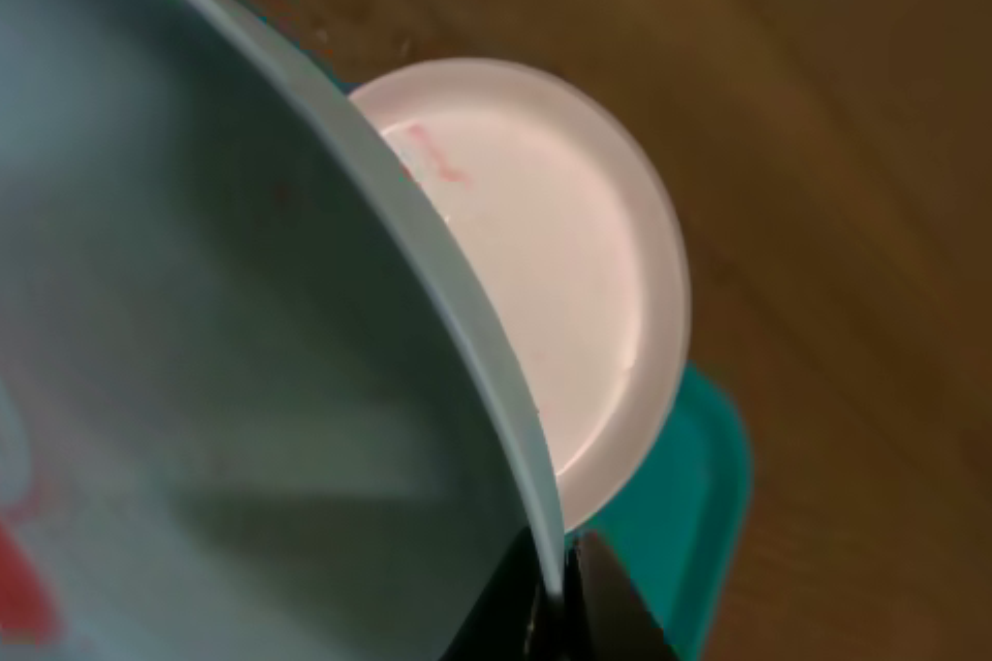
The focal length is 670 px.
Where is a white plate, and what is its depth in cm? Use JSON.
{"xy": [565, 304], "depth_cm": 28.0}
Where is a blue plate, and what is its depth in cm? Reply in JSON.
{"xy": [172, 364], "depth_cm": 12.7}
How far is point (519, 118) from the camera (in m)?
0.258
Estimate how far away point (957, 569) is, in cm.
54.8
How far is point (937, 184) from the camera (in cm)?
49.6
